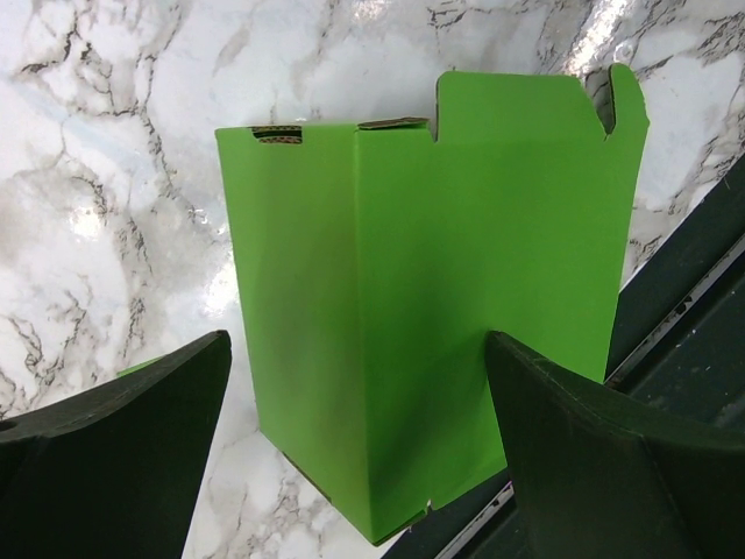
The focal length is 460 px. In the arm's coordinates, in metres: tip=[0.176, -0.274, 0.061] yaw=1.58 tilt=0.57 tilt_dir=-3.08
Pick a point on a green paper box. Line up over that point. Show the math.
Green paper box: pixel (391, 243)
Going straight down, the gripper lands at: (356, 342)
Offset right in the image ≈ 0.011 m
Offset up in the image ≈ 0.038 m
Image right, in the arm's axes = (cos(yaw), sin(yaw)) = (cos(1.58), sin(1.58)) = (-0.009, 1.000)
Image up, in the arm's axes = (-sin(yaw), cos(yaw)) = (-1.000, -0.009)
Move = offset right * image right + offset up * image up = 0.011 * (-0.009, 1.000) + 0.038 * (-1.000, -0.009) = (-0.038, 0.011) m
Target = tip + move = (0.176, -0.274) + (-0.038, 0.011) = (0.138, -0.263) m
Length of the move = sqrt((-0.038)^2 + 0.011^2) = 0.040 m
Lined up to begin with (within 0.02 m)? 0.040 >= 0.02, so no
